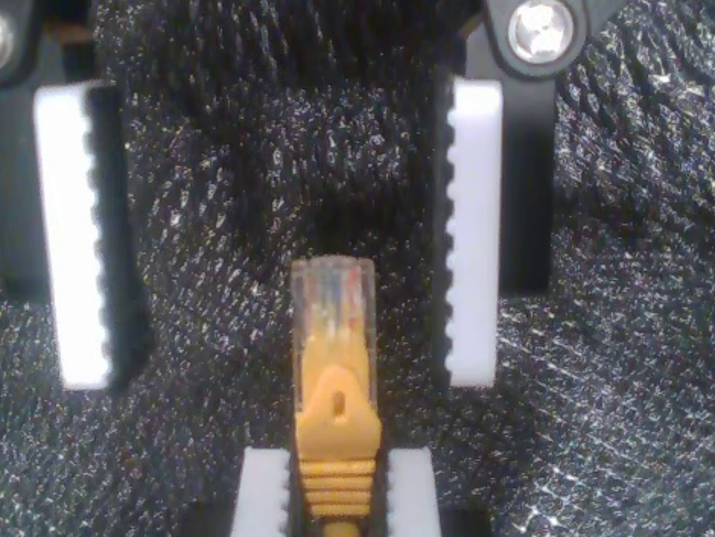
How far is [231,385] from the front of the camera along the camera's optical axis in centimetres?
39.1

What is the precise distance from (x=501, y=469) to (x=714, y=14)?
20.6 cm

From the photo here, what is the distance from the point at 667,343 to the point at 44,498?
267mm

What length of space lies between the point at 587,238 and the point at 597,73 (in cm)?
6.9

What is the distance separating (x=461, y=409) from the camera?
0.380 meters

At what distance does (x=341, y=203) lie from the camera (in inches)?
15.59

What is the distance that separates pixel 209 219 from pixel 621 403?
7.40 inches

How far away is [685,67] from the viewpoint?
38.6cm

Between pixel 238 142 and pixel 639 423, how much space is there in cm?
20.4

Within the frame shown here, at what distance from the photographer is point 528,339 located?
14.98 inches

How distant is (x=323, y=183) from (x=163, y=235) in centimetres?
7.3

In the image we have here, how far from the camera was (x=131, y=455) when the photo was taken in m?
0.393

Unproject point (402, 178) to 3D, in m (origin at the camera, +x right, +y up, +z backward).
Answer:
(0.019, 0.038, -0.394)

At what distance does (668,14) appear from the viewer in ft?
1.274

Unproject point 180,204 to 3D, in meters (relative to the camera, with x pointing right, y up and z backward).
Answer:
(-0.077, 0.028, -0.404)

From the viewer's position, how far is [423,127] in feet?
1.297

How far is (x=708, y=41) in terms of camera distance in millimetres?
386

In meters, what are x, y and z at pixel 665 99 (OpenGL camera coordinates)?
(0.127, 0.069, -0.385)
